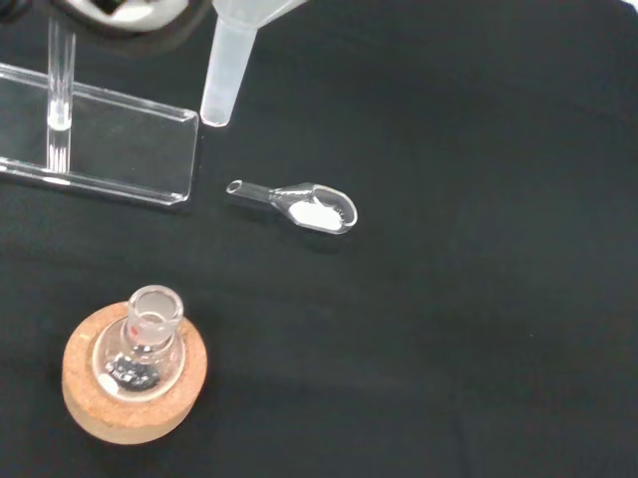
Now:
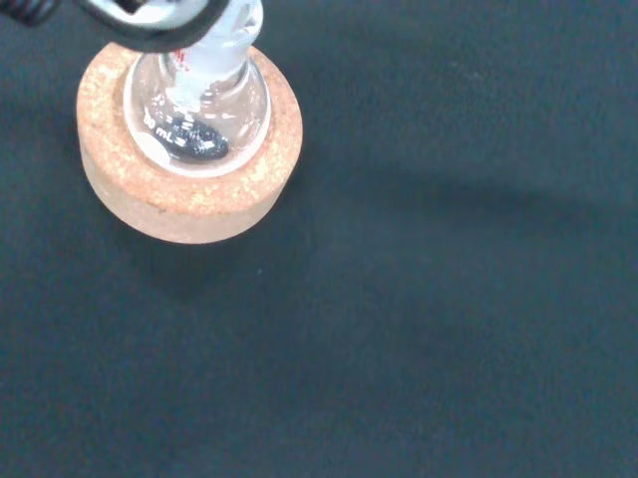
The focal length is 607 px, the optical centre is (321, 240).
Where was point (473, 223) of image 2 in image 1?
[327, 424]
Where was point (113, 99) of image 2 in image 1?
[86, 354]
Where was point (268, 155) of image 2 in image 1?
[182, 386]
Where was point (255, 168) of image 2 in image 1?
[172, 395]
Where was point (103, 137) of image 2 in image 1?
[78, 379]
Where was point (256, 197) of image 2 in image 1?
[171, 415]
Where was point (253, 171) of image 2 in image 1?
[171, 397]
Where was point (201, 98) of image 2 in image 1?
[142, 353]
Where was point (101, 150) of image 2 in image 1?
[76, 388]
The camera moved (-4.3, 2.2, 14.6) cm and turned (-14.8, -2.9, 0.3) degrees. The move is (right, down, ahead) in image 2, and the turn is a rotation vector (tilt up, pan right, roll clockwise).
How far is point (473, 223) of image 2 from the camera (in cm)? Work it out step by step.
Match in image 1: (327, 424)
Lens distortion: small
With the camera's turn undone = (327, 424) rotated by (14.8, 2.9, -0.3) degrees = (358, 262)
Shift in x = 358 - 473 = -115 px
Pixels from centre = 358 - 321 = 37 px
Depth = (focal length * move right - pixels from centre * move ahead) / shift = (607 * (-4.3) - 37 * 14.6) / (-115) = (-2610.1 - 540.2) / (-115) = -3150.3 / (-115) = 27.4 cm
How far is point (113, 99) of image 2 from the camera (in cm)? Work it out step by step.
Match in image 1: (86, 354)
Lens distortion: small
With the camera's turn undone = (86, 354) rotated by (14.8, 2.9, -0.3) degrees = (124, 196)
Shift in y = 196 - 99 = 97 px
Pixels from centre = 196 - 240 = -44 px
Depth = (focal length * move down - pixels from centre * move ahead) / shift = (607 * 2.2 - (-44) * 14.6) / 97 = (1335.4 - (-642.4)) / 97 = 1977.8 / 97 = 20.4 cm
